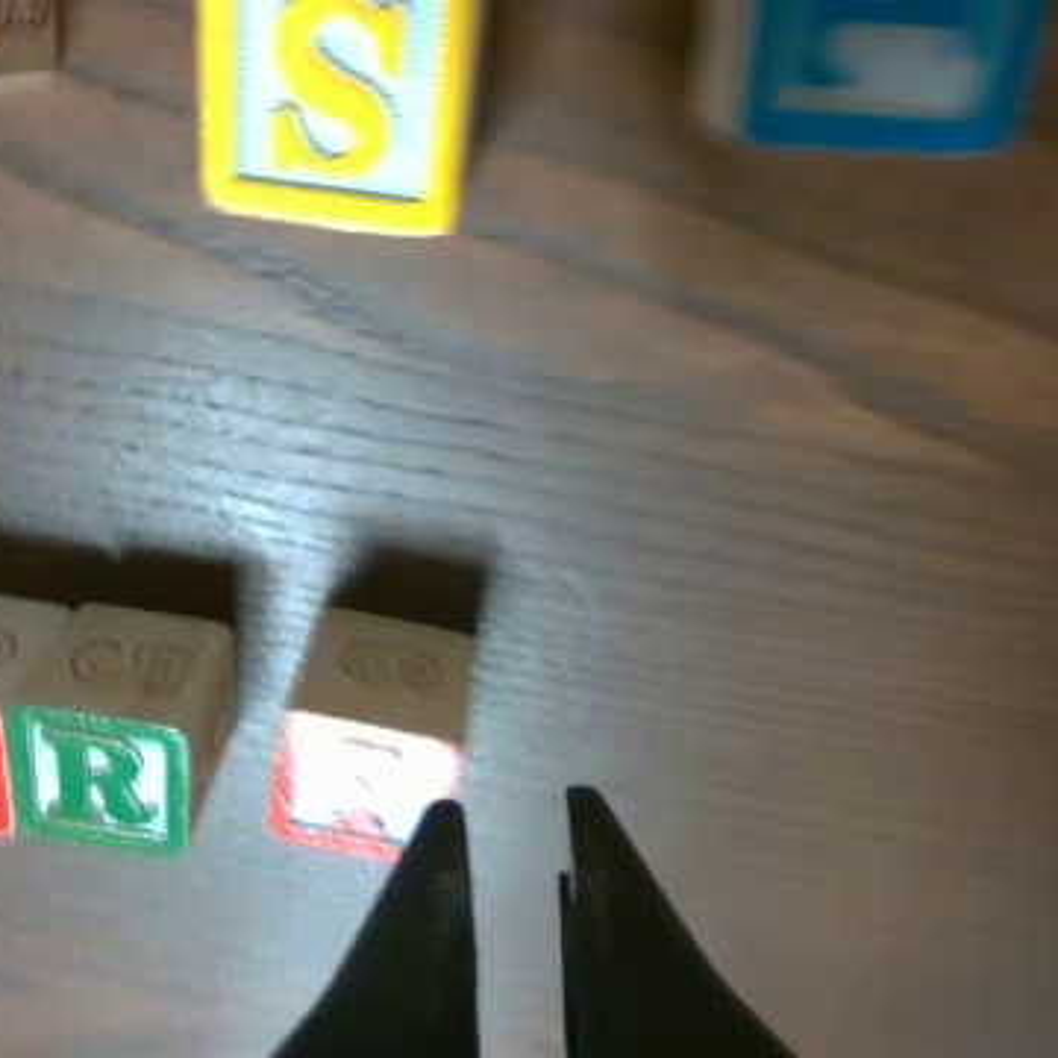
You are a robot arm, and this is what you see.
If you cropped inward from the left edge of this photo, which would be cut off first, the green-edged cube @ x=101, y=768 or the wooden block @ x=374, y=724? the green-edged cube
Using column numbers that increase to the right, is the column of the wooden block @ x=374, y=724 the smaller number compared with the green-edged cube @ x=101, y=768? no
